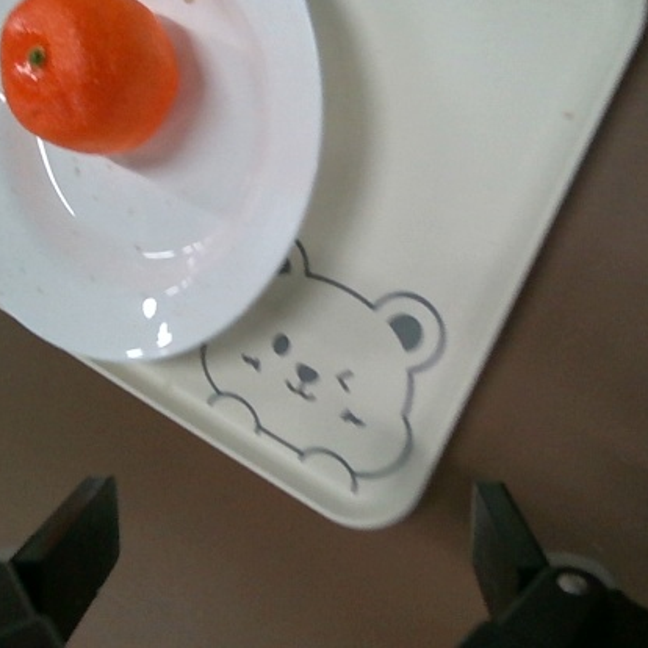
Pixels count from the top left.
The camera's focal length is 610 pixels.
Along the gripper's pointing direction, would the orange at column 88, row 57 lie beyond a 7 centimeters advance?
yes
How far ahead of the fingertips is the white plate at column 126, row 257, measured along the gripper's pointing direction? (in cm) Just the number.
14.9
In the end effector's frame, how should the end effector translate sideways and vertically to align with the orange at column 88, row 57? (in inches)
3.4 left, 5.4 up
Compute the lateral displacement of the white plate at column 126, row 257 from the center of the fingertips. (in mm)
96 left
